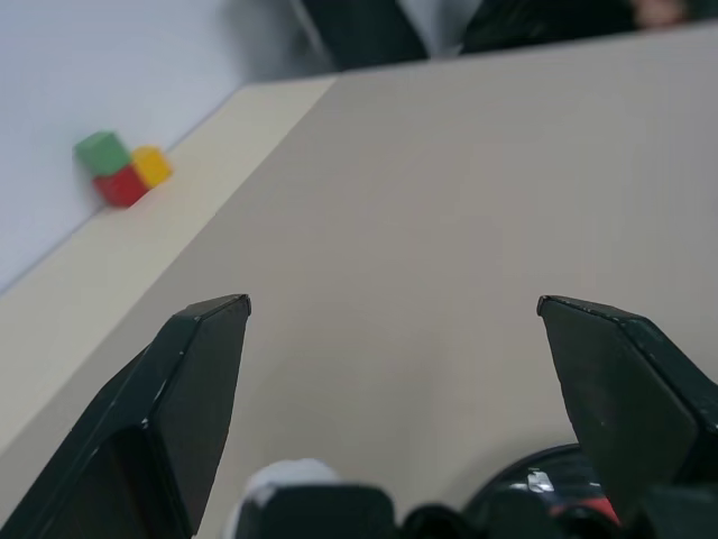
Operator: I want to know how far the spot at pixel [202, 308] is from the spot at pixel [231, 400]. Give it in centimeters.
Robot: Around 1.9 cm
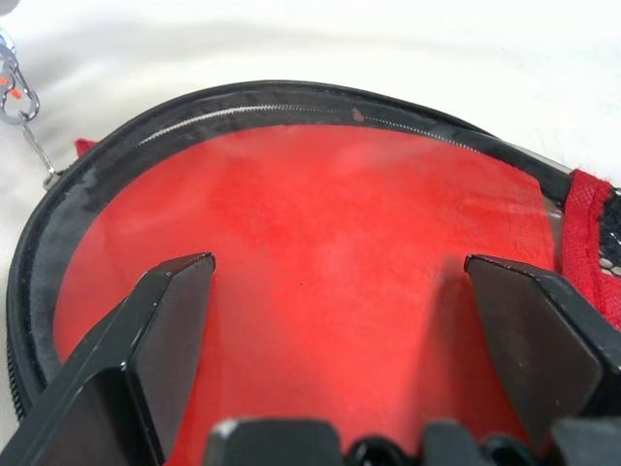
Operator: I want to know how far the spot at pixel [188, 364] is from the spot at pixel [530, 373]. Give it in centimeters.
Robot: Around 6.7 cm
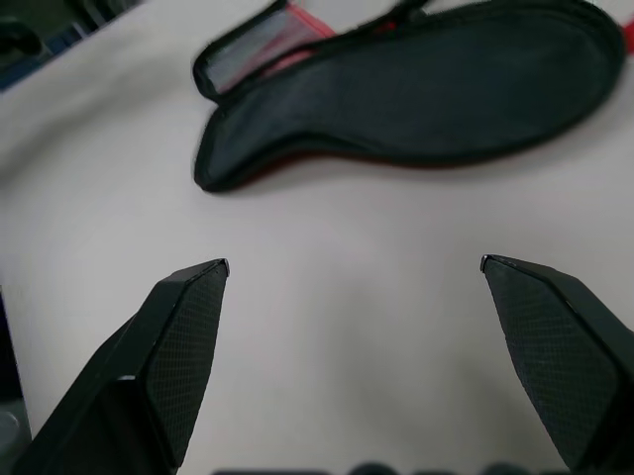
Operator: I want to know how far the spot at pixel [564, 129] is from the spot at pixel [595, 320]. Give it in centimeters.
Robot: Around 16.8 cm
